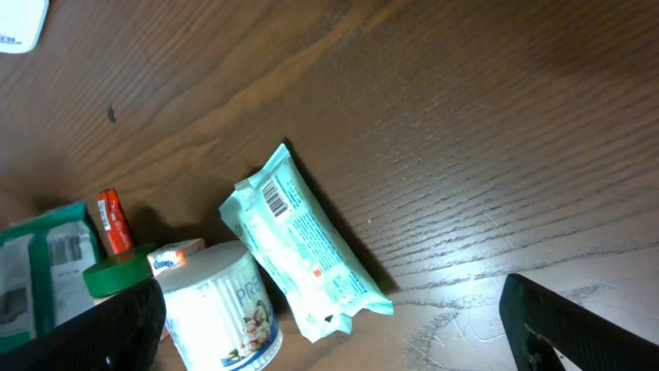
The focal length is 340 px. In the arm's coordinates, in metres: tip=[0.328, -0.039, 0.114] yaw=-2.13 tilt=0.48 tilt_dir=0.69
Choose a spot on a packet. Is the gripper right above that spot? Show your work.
Packet: at (273, 214)
Going straight down, the gripper lands at: (418, 190)
Gap right in the picture: about -0.094 m
Gap up in the picture: about -0.026 m
Picture right, in the arm's axes = (cos(yaw), sin(yaw)) = (cos(-2.13), sin(-2.13)) = (-0.531, -0.848)
Picture up, in the arm's axes = (-sin(yaw), cos(yaw)) = (0.848, -0.531)
Move = gap right * picture right + gap up * picture up = -0.094 * (-0.531, -0.848) + (-0.026) * (0.848, -0.531) = (0.028, 0.094) m
Goal = tip + move = (0.328, -0.039) + (0.028, 0.094) = (0.356, 0.055) m
Length of the move = sqrt(0.028^2 + 0.094^2) = 0.098 m
Lined up (within 0.02 m)? 0.098 >= 0.02, so no
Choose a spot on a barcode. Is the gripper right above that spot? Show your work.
Barcode: at (65, 251)
Going straight down, the gripper lands at: (418, 190)
Gap right in the picture: about -0.381 m
Gap up in the picture: about -0.122 m
Picture right, in the arm's axes = (cos(yaw), sin(yaw)) = (cos(-2.13), sin(-2.13)) = (-0.531, -0.848)
Picture up, in the arm's axes = (-sin(yaw), cos(yaw)) = (0.848, -0.531)
Move = gap right * picture right + gap up * picture up = -0.381 * (-0.531, -0.848) + (-0.122) * (0.848, -0.531) = (0.099, 0.388) m
Goal = tip + move = (0.328, -0.039) + (0.099, 0.388) = (0.427, 0.349) m
Length of the move = sqrt(0.099^2 + 0.388^2) = 0.400 m
Lined up (within 0.02 m)? 0.400 >= 0.02, so no
